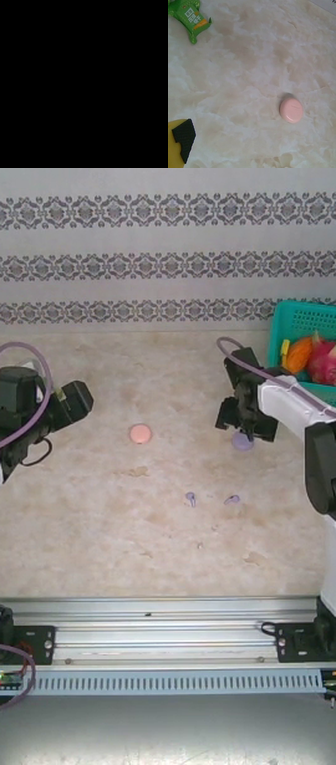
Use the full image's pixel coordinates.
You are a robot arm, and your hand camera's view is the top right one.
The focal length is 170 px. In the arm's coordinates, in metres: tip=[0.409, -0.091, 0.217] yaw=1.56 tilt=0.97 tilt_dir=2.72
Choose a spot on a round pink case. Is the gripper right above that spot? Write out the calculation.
Round pink case: at (291, 110)
Going straight down, the gripper lands at: (209, 135)
Offset right in the image ≈ 0.141 m
Offset up in the image ≈ 0.046 m
Image right, in the arm's axes = (cos(yaw), sin(yaw)) = (cos(1.56), sin(1.56)) = (0.011, 1.000)
Image up, in the arm's axes = (-sin(yaw), cos(yaw)) = (-1.000, 0.011)
Move = offset right × image right + offset up × image up = 0.141 × (0.011, 1.000) + 0.046 × (-1.000, 0.011) = (-0.044, 0.142) m
Target = tip + move = (0.409, -0.091) + (-0.044, 0.142) = (0.365, 0.051) m
Length of the move = √((-0.044)² + 0.142²) = 0.149 m
Lined up (within 0.02 m)? 0.149 ≥ 0.02, so no
